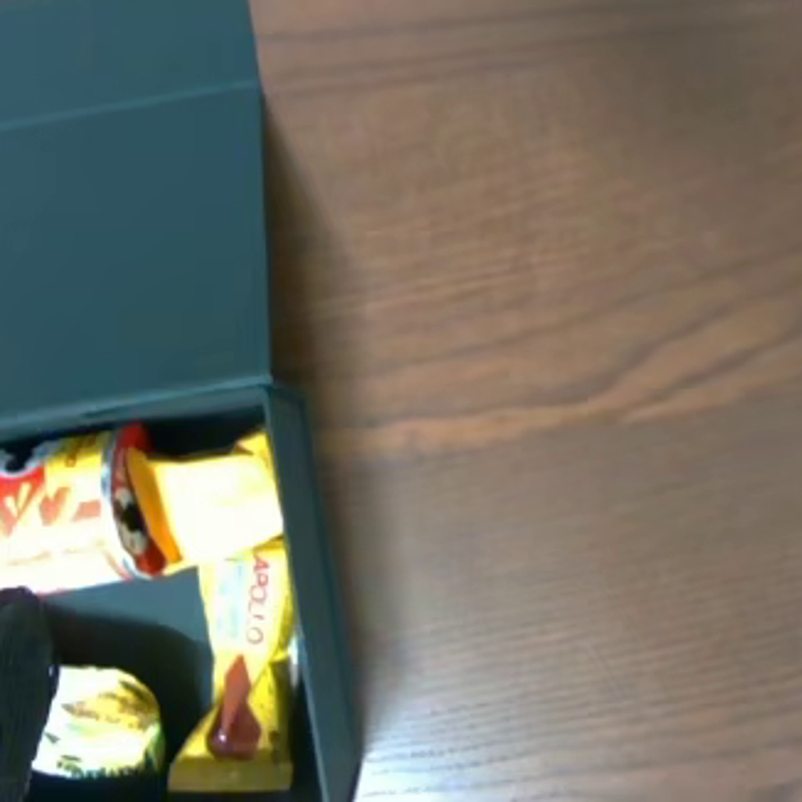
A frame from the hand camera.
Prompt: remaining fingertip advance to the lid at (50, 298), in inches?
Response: 10.0in.

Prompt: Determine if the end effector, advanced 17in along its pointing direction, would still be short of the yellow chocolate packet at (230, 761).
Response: No.

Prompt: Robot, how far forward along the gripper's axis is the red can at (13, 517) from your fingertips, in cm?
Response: 19.4cm.

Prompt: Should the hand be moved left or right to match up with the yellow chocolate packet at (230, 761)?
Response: Left.

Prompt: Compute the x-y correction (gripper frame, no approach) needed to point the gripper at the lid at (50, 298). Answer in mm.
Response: 165mm to the left and 51mm down.

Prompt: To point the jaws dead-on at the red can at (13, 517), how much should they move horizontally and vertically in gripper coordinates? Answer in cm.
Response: 16.9cm to the left and 12.4cm down.

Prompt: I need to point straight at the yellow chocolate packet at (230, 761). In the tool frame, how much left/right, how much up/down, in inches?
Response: 3.4in to the left and 9.4in down.

